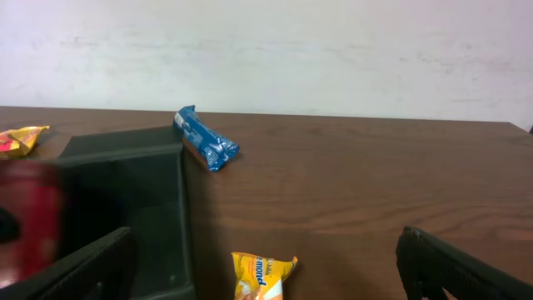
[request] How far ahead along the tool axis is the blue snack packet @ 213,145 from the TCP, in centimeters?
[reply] about 31.7 cm
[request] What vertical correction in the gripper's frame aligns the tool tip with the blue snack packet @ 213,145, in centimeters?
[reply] down: 10.1 cm
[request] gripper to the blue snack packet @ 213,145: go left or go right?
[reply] left
